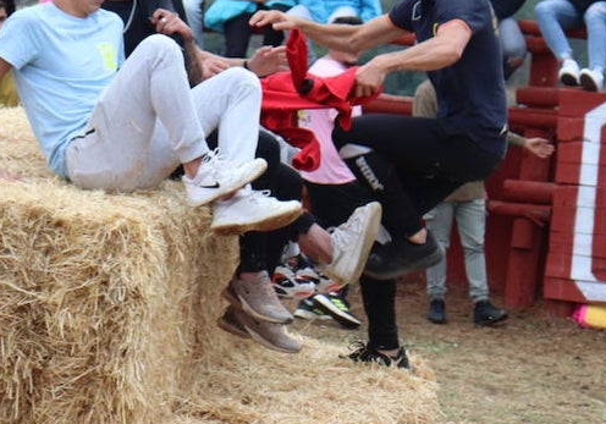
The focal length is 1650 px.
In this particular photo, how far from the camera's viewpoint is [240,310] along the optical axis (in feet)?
24.7

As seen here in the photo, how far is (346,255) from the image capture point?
24.3 feet

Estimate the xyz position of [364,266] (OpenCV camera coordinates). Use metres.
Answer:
(0.29, 0.25, 7.67)

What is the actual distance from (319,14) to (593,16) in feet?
7.28

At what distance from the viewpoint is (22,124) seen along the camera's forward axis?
8.16 meters

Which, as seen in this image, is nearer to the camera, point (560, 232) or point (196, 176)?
point (196, 176)

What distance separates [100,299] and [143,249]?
0.77 ft

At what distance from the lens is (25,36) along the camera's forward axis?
22.6 feet

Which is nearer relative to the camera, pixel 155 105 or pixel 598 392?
pixel 155 105

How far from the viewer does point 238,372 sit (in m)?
7.21

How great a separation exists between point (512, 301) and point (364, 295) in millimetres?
5849

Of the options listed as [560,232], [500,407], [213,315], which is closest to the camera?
[213,315]

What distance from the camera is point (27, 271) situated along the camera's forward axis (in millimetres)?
5916

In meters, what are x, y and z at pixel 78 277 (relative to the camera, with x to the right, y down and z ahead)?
(-0.78, 0.23, 5.89)

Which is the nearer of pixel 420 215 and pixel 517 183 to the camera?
pixel 420 215

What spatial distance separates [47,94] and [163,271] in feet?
3.80

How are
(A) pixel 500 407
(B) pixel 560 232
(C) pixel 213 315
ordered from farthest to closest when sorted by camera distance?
(B) pixel 560 232 → (A) pixel 500 407 → (C) pixel 213 315

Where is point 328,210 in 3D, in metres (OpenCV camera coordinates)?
(0.12, -0.01, 7.81)

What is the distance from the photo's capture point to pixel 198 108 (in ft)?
22.5

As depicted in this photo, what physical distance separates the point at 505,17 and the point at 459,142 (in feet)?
19.2

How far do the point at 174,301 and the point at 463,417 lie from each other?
4.29 meters

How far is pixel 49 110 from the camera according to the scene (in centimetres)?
688

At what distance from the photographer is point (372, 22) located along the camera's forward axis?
27.0 feet
